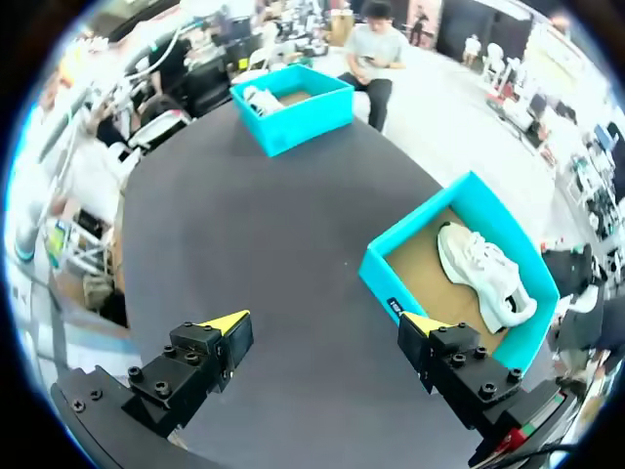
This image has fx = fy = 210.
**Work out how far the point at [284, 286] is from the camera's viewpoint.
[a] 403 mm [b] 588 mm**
[a] 403 mm

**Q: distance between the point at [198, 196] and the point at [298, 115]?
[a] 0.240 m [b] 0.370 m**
[b] 0.370 m

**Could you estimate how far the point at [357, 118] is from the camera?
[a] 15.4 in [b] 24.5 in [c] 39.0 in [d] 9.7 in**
[b] 24.5 in

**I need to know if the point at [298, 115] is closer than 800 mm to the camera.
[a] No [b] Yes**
[b] Yes

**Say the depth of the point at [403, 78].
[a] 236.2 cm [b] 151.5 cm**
[a] 236.2 cm

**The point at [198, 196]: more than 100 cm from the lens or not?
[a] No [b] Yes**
[a] No

